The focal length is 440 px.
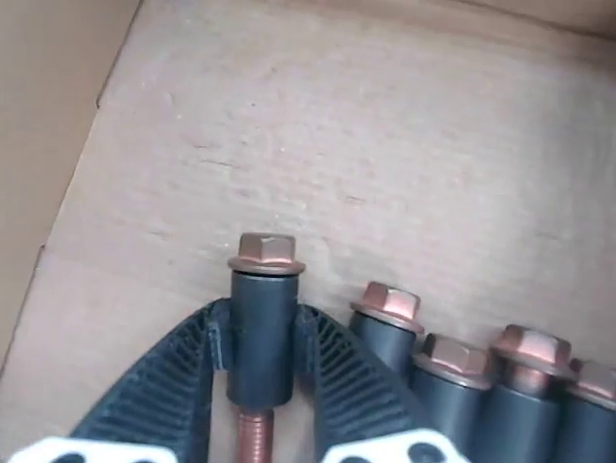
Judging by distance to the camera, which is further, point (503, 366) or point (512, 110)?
point (512, 110)

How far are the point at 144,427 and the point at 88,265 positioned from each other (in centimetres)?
8.8

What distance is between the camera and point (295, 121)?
0.496 ft

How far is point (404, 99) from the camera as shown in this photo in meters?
0.147

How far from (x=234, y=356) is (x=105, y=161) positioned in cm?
8.8

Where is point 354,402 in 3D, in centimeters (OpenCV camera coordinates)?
(0.9, 3.5, 8.9)

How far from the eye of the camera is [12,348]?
151mm

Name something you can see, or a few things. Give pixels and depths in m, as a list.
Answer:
- cardboard box (289, 144): 0.150 m

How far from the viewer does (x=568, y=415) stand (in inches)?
4.32

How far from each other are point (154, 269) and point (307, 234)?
5.4 centimetres

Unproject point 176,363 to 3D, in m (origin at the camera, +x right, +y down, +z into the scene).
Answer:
(-0.030, 0.030, 0.100)

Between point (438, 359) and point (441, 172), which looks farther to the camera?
point (441, 172)

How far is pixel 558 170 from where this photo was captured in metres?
0.137

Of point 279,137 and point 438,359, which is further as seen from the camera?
point 279,137

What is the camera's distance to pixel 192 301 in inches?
5.77

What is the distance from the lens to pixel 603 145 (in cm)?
13.6

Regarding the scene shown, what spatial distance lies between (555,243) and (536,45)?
0.064 meters

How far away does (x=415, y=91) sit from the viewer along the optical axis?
0.147m
